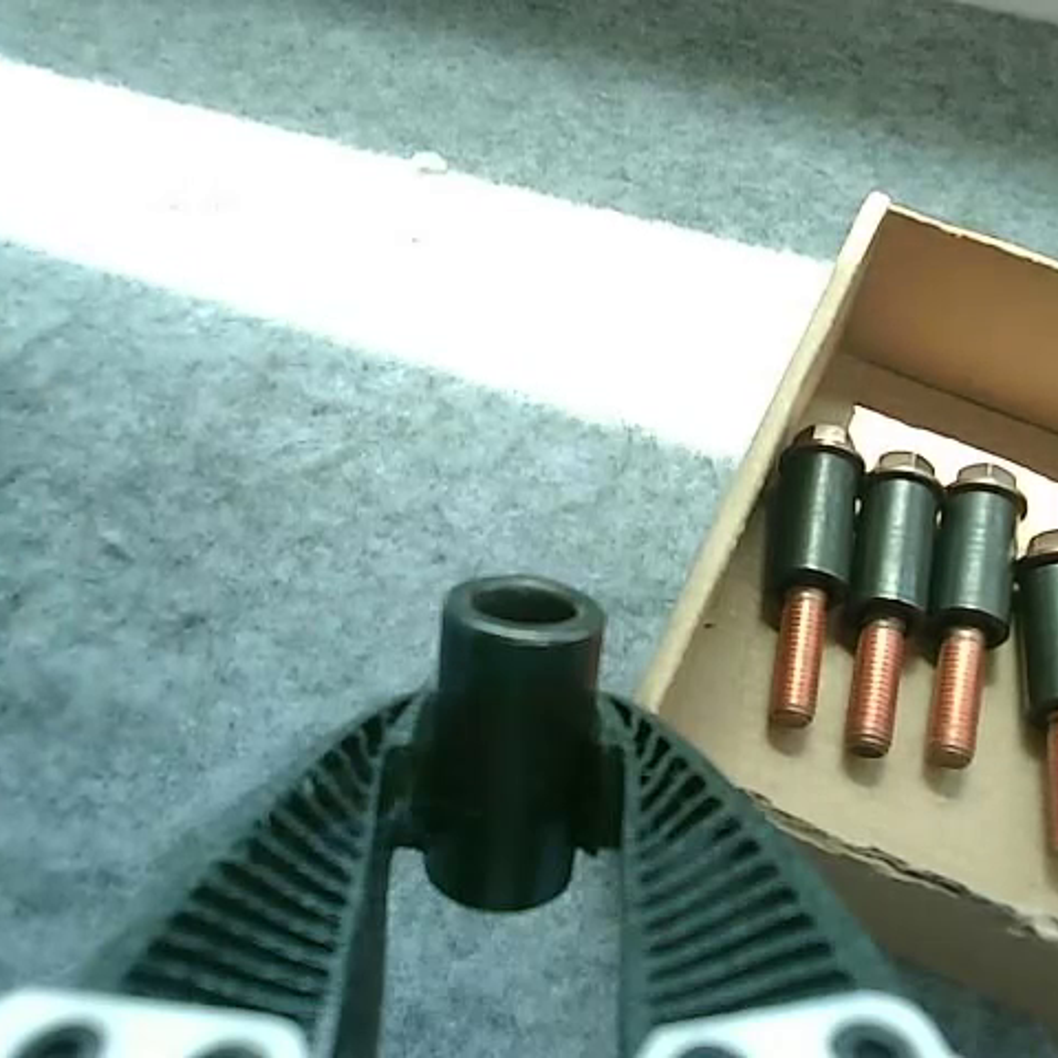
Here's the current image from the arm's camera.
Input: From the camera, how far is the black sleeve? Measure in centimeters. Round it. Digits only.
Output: 11
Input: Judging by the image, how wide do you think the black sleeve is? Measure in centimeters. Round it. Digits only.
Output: 2
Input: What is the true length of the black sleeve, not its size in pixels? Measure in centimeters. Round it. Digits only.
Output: 4
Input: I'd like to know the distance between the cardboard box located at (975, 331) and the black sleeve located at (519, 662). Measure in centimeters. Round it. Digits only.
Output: 20
